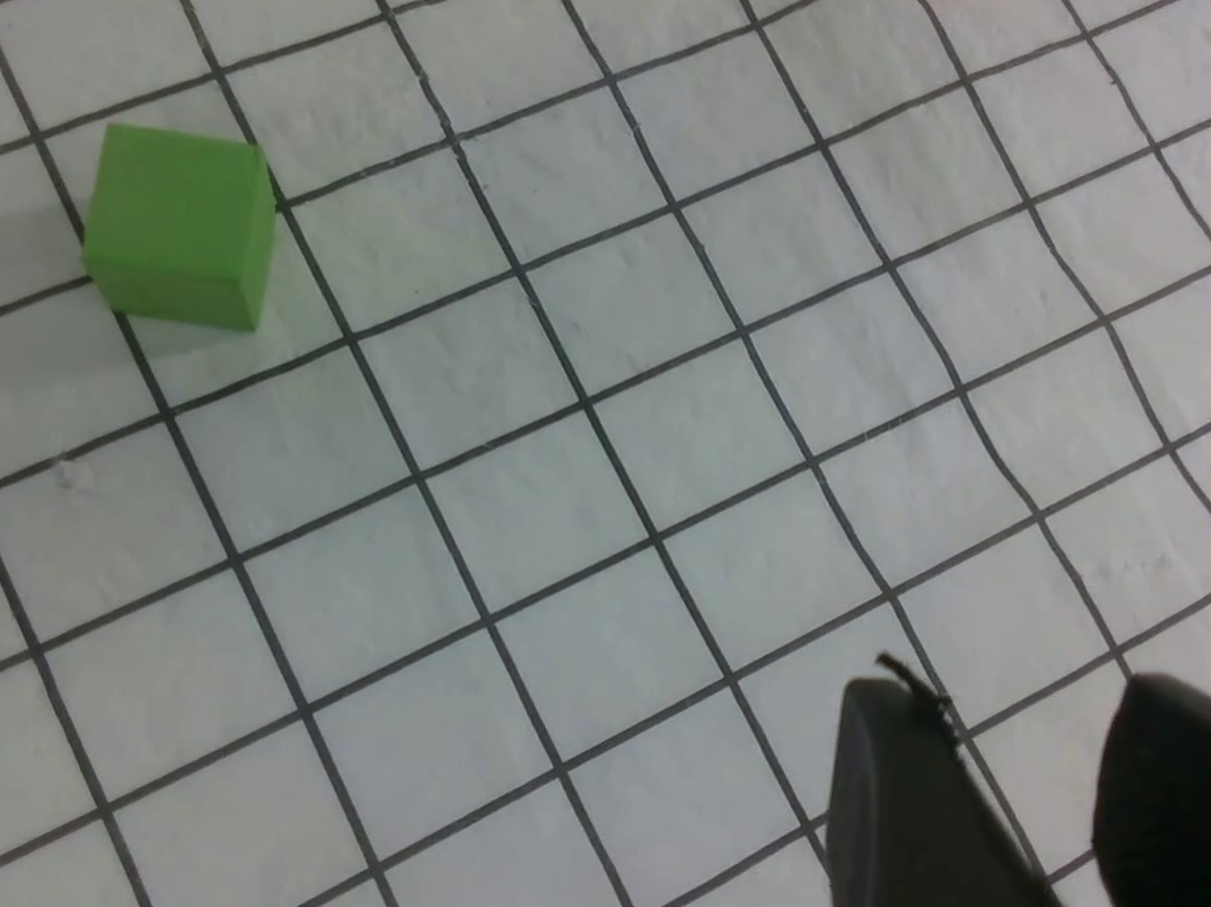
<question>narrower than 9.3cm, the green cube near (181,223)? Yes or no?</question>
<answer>yes</answer>
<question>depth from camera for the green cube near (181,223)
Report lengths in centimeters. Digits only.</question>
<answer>26.6</answer>
